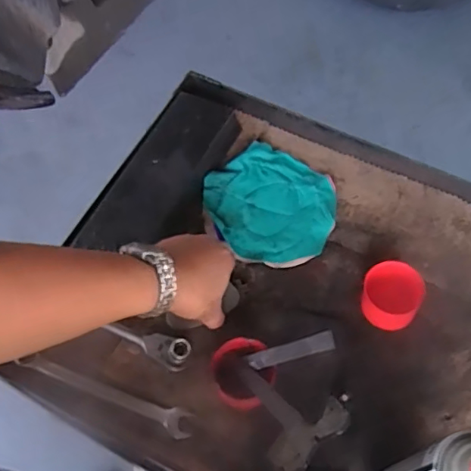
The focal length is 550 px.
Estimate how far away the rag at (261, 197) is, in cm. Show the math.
Opposite edges: (202, 204), (336, 204)
Real size ≈ 17.3 cm
Size in the image = 336 - 202 = 134 px
Depth = focal length · real size / size in the image = 550 · 17.3 / 134 = 71.0 cm
